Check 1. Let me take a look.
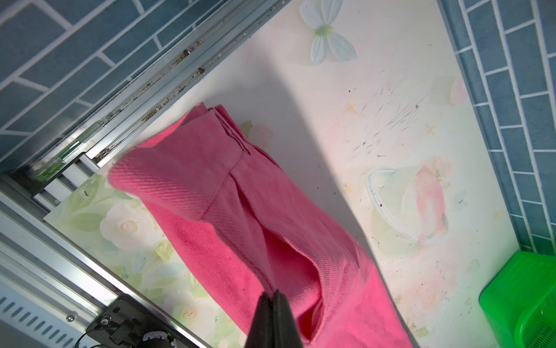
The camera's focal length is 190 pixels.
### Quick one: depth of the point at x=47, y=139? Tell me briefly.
Roughly 26.0 centimeters from the viewpoint.

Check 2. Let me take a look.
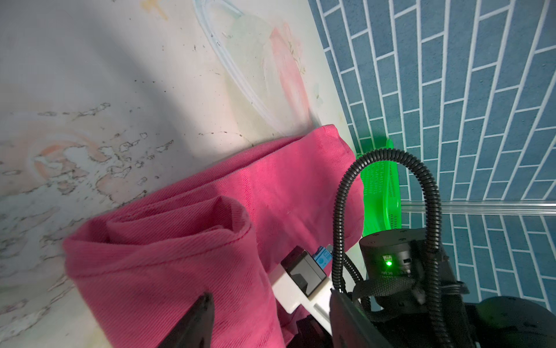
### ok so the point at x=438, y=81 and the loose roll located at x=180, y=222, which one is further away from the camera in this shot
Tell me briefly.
Looks like the point at x=438, y=81.

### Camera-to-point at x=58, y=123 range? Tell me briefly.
11.2 centimeters from the camera.

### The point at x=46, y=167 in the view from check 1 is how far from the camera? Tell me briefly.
27.3 centimeters, roughly.

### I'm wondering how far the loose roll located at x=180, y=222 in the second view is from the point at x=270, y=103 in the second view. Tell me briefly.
Roughly 20.0 centimeters.

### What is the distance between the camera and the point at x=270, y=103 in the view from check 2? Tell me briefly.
Approximately 27.5 centimeters.

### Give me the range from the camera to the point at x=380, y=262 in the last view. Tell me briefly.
It's about 15.8 centimeters away.

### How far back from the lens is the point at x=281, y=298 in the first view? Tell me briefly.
Somewhere near 8.6 centimeters.

